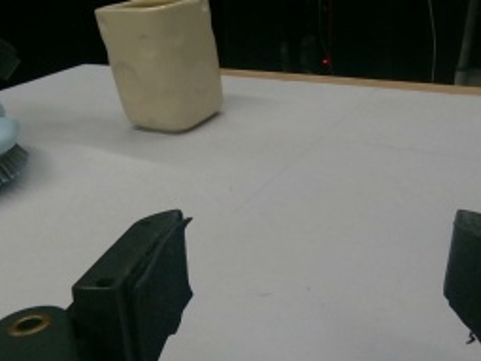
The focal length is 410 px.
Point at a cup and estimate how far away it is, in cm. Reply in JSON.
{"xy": [159, 38], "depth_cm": 33.5}
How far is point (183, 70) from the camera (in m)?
0.358
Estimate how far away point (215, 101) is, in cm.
40.7
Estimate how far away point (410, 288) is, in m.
0.198
